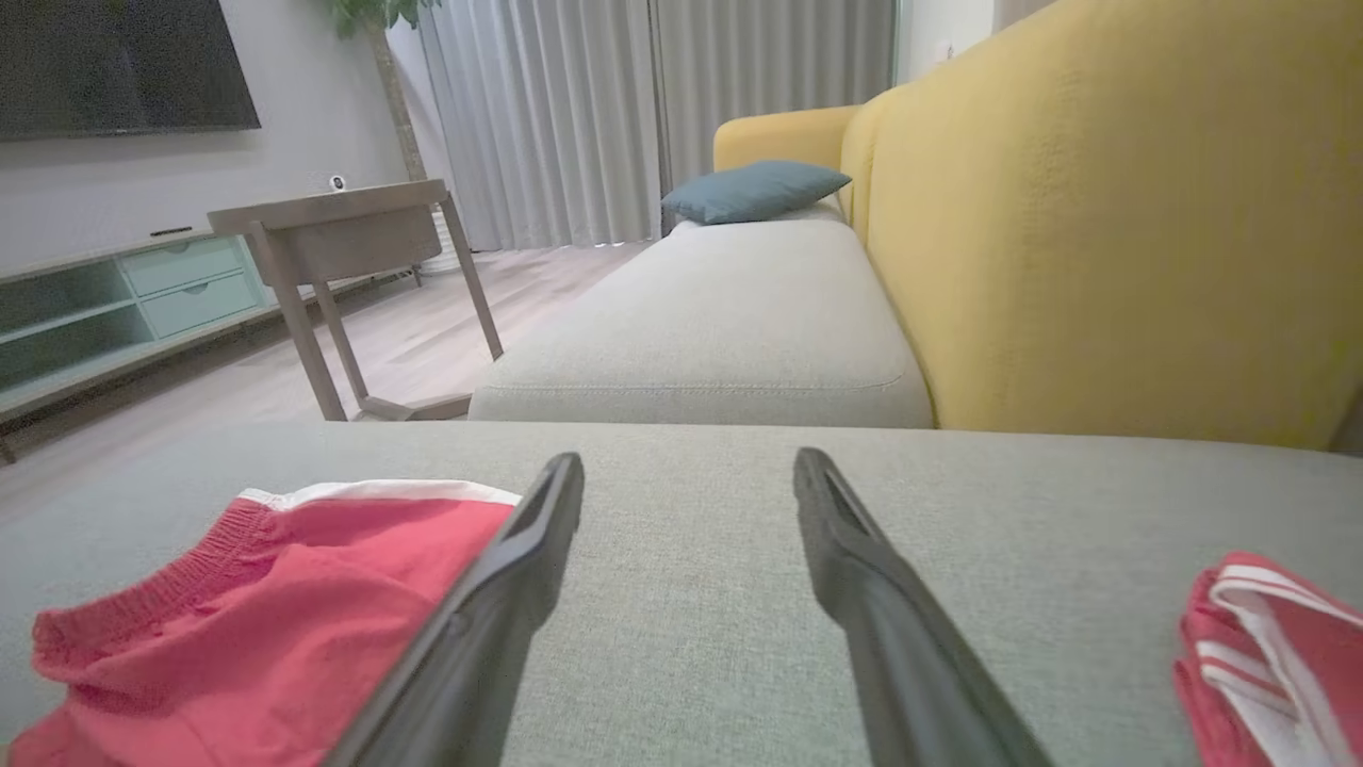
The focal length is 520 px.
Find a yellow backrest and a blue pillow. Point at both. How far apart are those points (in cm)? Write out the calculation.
Yellow backrest: at (1110, 216), depth: about 37.1 cm
Blue pillow: at (750, 193), depth: about 154.8 cm
Gap in the image plane: about 54.7 cm
Depth gap = 154.8 - 37.1 = 117.7 cm
Distance = sqrt(gap in the image plane^2 + depth gap^2) = sqrt(54.7^2 + 117.7^2) = 129.8 cm
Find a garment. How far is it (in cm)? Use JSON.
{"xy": [1242, 667], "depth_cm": 16.1}
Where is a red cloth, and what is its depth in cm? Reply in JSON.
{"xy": [219, 664], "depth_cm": 19.1}
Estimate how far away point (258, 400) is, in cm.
162.9
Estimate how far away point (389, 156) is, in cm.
310.9
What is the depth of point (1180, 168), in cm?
34.5
